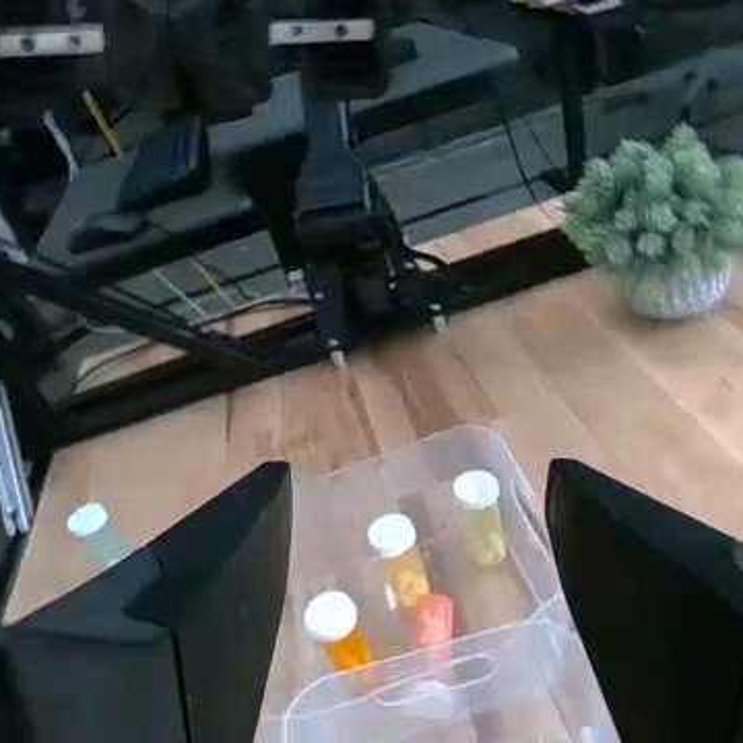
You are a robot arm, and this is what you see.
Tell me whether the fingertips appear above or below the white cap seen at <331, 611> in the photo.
above
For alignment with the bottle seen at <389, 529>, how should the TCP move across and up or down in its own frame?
right: 0.3 centimetres, down: 16.4 centimetres
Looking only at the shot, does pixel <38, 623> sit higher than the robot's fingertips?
nope
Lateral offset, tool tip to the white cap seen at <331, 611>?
left: 2.8 centimetres
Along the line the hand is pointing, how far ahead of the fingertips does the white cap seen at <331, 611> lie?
18.6 centimetres
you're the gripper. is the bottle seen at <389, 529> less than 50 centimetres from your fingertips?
yep
